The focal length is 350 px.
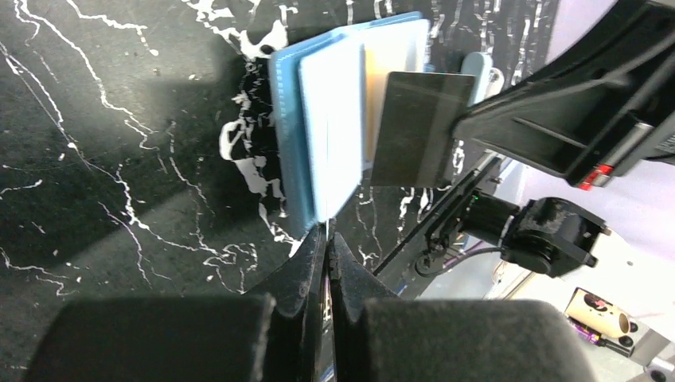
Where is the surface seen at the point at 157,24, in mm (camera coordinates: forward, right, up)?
(135, -69, 67)

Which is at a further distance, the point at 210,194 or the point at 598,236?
the point at 598,236

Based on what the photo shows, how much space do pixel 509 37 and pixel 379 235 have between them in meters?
0.278

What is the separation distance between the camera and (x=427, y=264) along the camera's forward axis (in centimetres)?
45.0

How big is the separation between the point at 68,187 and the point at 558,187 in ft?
2.561

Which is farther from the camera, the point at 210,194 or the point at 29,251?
the point at 210,194

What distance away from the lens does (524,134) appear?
217 mm

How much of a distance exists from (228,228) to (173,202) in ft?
0.125

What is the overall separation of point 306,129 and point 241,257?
3.62 inches

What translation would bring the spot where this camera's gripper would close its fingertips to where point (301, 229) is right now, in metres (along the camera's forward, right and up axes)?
(0.054, -0.015, -0.003)

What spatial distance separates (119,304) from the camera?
33mm

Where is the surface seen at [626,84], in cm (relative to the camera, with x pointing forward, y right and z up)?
(18.9, 16.4, 6.1)

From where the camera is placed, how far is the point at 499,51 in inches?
15.21

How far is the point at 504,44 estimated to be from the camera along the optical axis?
39.0 centimetres

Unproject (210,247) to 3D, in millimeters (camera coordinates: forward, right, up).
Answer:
(192, -68, -30)

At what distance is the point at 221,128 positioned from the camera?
0.562 feet

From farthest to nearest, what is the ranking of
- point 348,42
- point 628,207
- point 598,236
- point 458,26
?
1. point 628,207
2. point 598,236
3. point 458,26
4. point 348,42

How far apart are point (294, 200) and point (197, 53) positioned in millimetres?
86

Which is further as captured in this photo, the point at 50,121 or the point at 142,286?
the point at 142,286

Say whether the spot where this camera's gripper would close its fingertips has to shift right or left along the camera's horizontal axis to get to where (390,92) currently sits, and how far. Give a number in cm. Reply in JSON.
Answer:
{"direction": "right", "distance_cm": 3.7}

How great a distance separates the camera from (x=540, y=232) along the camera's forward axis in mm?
390

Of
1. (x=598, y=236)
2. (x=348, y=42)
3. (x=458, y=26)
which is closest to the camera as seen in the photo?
(x=348, y=42)

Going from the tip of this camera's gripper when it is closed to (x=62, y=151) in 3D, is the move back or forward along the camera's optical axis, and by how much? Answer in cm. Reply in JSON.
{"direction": "back", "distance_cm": 2.3}

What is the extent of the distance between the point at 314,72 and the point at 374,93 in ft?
0.248

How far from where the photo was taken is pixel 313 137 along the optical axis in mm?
173

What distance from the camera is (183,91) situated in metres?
0.151

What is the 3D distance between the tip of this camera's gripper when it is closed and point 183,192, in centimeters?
7.5
